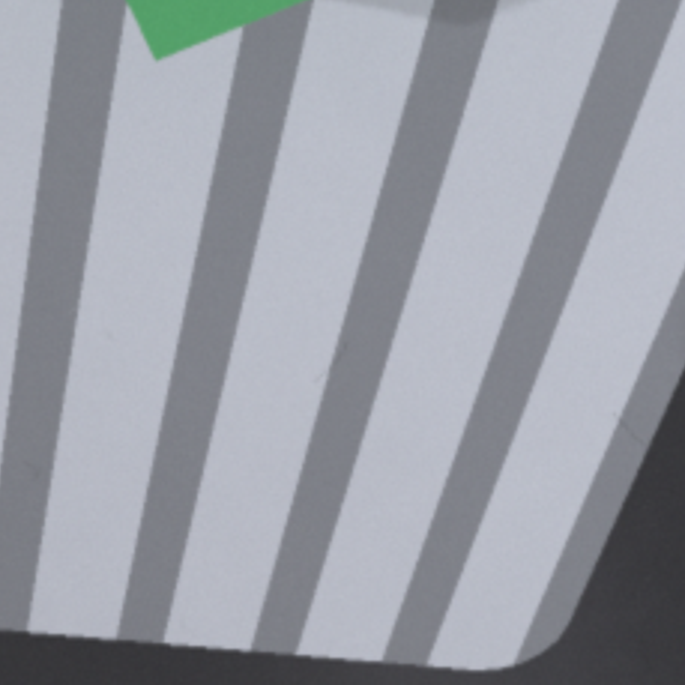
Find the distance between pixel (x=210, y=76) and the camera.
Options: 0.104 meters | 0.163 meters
0.163 meters
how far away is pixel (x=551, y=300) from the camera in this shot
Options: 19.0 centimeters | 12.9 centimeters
19.0 centimeters
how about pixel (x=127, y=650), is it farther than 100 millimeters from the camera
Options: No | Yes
Yes
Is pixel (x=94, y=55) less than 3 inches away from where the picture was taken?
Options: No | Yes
No
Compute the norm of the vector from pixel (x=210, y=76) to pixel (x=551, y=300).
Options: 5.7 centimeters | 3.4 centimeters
5.7 centimeters
